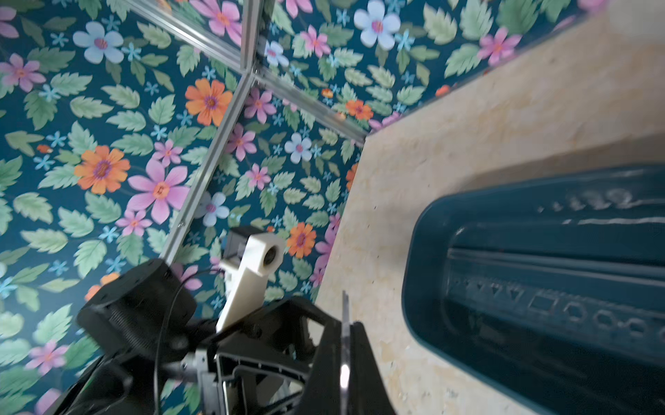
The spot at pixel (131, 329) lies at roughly 18.5 centimeters from the camera.
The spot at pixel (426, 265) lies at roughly 31.3 centimeters from the camera.
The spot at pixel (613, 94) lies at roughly 23.2 centimeters from the camera.
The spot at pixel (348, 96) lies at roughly 65.0 centimeters from the camera.
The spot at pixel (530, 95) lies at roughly 31.0 centimeters from the camera.
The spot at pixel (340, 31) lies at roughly 48.2 centimeters from the camera.
